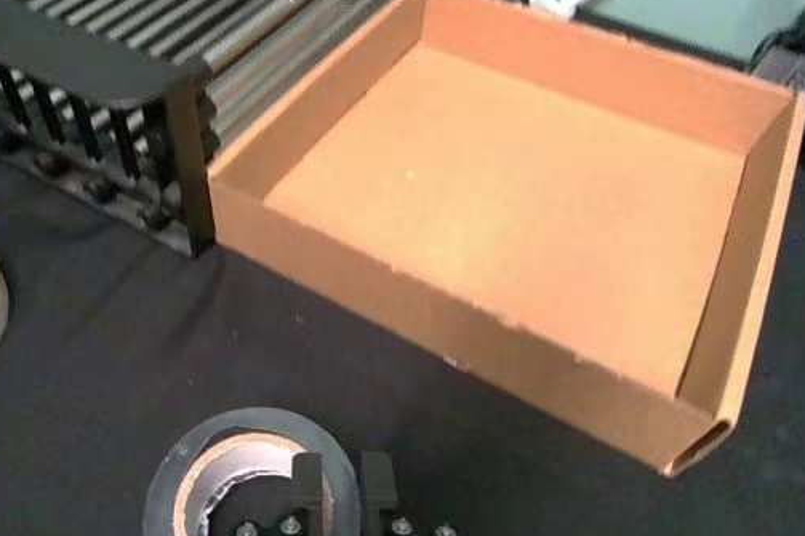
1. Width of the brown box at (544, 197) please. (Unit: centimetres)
Looks like 20.3 cm.
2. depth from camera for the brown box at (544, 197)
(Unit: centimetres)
29.9 cm from the camera.
